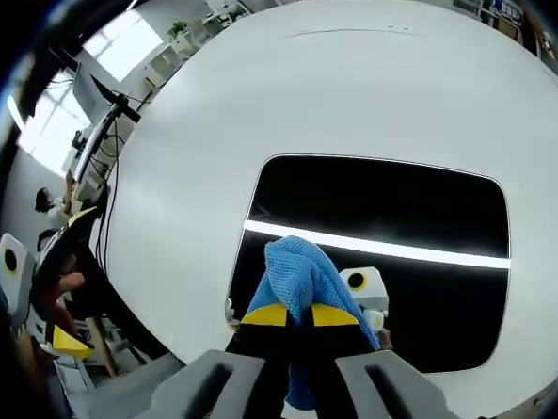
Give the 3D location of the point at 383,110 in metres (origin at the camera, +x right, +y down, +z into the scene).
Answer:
(0.103, -0.101, 0.162)

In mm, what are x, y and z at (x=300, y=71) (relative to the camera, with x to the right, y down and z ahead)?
(28, -194, 227)

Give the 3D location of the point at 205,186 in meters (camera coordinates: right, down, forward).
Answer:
(-0.079, -0.025, 0.203)

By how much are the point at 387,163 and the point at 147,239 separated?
0.28 metres

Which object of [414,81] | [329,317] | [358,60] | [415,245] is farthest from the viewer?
[358,60]

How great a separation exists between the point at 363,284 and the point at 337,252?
0.03 meters

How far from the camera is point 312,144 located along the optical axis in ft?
0.57

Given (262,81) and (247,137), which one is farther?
(262,81)

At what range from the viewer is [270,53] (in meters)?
0.28

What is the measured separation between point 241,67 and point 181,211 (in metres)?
0.28

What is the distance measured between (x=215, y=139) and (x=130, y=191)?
0.21 metres

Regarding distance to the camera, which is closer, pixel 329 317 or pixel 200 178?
pixel 329 317

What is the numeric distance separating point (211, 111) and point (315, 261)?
26.6 cm

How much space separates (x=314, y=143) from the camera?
0.17 m

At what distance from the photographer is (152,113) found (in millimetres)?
459

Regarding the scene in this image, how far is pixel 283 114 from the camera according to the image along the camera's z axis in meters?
0.20

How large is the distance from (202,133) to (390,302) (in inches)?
11.02

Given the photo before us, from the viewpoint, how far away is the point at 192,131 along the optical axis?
25.8 cm

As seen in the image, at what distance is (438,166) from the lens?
12.4 cm

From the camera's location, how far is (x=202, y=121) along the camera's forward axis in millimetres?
257

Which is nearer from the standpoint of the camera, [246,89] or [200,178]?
[200,178]

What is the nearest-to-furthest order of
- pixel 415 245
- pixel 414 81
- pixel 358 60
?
pixel 415 245
pixel 414 81
pixel 358 60

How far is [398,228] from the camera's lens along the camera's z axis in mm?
120
